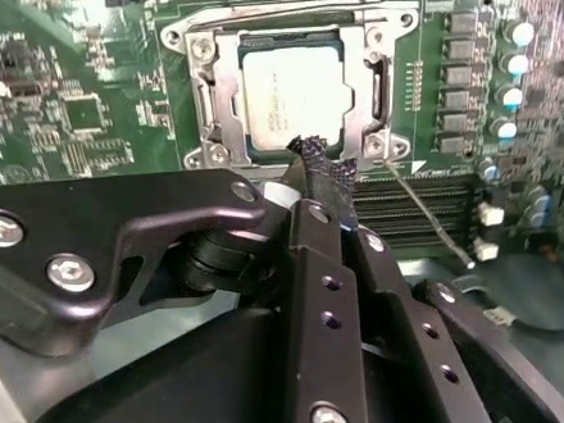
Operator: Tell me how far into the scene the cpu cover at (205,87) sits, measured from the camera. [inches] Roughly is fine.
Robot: Its depth is about 8 inches.
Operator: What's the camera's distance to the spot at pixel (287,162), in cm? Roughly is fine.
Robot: I'd estimate 23 centimetres.
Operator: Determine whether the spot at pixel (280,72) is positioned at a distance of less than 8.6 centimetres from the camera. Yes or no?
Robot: no
